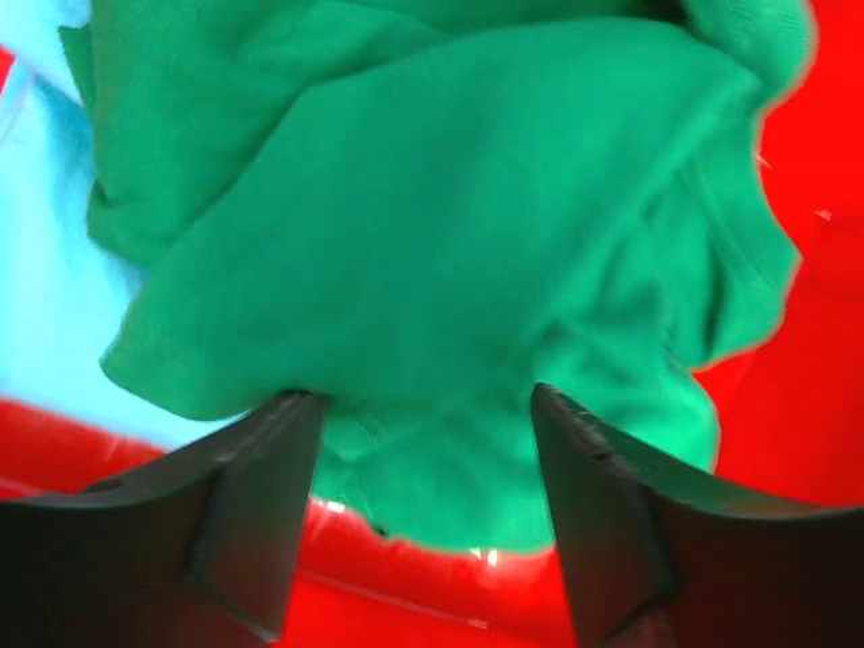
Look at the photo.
<question>The red tray located at (803, 390): how far in front of the fingers, along the direction the hand points? I need it in inches.</question>
<answer>1.9 in</answer>
<question>Can you confirm the red tray located at (803, 390) lies to the right of the end effector?</question>
<answer>yes</answer>
<question>Which way must you shift to be aligned with the light cyan-blue t-shirt located at (47, 282): left or right?</question>
<answer>left</answer>
<question>How far are the pincers' tips from the dark green t-shirt located at (432, 230)? I need it in inches.</question>
<answer>2.0 in</answer>
<question>How far does the hand have to reach forward to get level with the light cyan-blue t-shirt located at (47, 282)? I need it in inches.</question>
<answer>1.0 in</answer>
